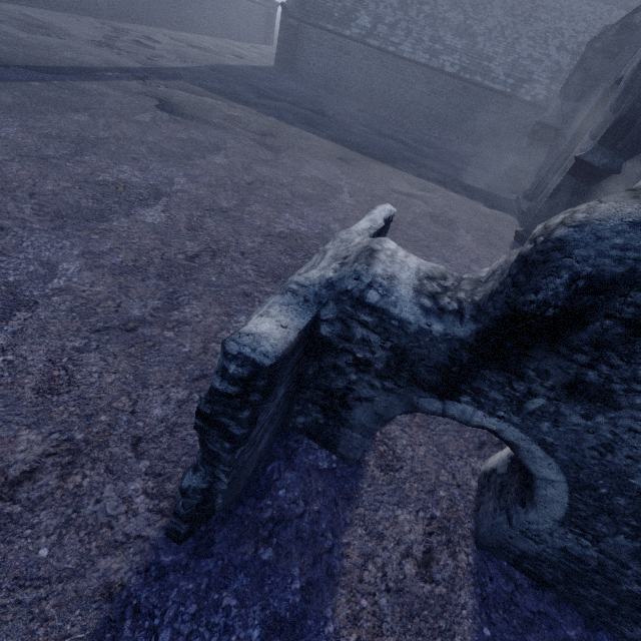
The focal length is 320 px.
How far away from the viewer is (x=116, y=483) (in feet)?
8.50

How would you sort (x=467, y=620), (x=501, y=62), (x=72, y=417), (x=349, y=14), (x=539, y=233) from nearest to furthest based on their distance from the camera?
(x=539, y=233) → (x=467, y=620) → (x=72, y=417) → (x=501, y=62) → (x=349, y=14)

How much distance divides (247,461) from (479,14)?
27855 mm

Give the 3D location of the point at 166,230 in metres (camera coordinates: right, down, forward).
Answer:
(-2.51, -1.46, 5.23)

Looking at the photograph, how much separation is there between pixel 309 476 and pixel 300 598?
878mm

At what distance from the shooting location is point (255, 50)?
2641 centimetres

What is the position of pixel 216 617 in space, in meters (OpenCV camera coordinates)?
(-0.71, 2.03, 2.19)

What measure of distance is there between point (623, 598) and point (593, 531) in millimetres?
792

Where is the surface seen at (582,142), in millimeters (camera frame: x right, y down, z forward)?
(7993, -5426, 9781)

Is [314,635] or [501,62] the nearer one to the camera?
[314,635]

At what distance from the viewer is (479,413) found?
2.19 m

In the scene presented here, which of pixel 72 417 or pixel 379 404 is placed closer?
pixel 379 404

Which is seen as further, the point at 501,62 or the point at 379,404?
the point at 501,62

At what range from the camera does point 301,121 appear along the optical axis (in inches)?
510

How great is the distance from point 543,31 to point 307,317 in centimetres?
2749

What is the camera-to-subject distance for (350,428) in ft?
9.52

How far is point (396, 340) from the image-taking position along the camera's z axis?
2092 millimetres

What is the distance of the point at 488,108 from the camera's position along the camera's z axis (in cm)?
1942

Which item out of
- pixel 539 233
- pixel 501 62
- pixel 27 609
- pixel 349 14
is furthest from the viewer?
pixel 349 14

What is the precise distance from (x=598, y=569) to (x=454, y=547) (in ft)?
3.37

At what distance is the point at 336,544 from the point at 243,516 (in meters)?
0.80

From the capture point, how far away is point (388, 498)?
10.1 feet

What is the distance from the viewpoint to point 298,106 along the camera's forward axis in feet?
48.9
